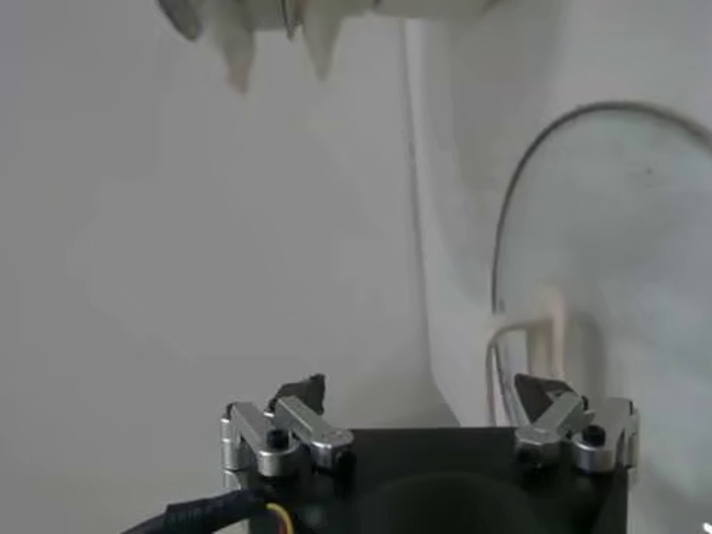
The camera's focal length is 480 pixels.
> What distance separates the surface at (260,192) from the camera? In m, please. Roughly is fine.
Around 0.65 m.
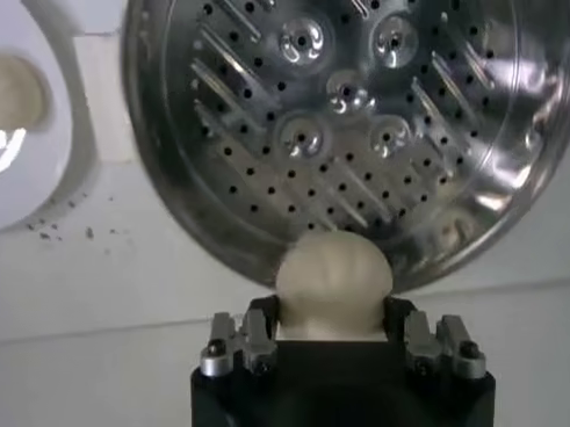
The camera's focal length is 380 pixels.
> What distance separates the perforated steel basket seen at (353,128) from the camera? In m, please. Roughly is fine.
Around 0.31 m.
